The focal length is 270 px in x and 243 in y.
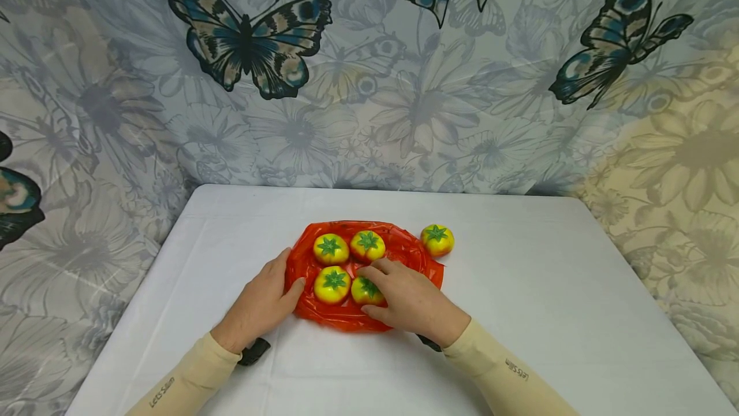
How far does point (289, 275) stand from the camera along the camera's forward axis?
48.8 cm

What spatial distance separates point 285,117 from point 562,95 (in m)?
0.51

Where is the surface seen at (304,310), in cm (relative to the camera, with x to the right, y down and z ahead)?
(-9.4, 19.0, 45.1)

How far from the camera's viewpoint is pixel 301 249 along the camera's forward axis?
50.2 centimetres

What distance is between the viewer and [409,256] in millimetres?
538

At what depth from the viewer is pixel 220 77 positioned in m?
0.45

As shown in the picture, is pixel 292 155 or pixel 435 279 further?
pixel 292 155

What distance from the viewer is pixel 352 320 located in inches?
17.79

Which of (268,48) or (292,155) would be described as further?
(292,155)

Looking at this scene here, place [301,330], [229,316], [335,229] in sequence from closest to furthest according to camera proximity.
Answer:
1. [229,316]
2. [301,330]
3. [335,229]

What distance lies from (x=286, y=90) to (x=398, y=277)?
399 mm

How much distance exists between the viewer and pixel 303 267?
0.50 m

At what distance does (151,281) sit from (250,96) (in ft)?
1.39

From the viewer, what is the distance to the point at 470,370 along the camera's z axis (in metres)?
0.34

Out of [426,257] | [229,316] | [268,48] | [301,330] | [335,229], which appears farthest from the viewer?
[335,229]

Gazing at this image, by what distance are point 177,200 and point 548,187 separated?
3.173 ft

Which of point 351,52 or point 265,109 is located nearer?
point 351,52

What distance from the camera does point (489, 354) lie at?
331 mm

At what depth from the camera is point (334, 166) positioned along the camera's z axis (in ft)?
2.15

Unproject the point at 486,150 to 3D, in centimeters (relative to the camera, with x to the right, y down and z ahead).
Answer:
(27.8, -14.1, 59.6)

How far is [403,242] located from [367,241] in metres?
0.08

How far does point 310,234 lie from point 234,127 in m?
0.29

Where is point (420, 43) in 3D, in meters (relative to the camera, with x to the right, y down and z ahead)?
(0.094, -0.287, 0.425)
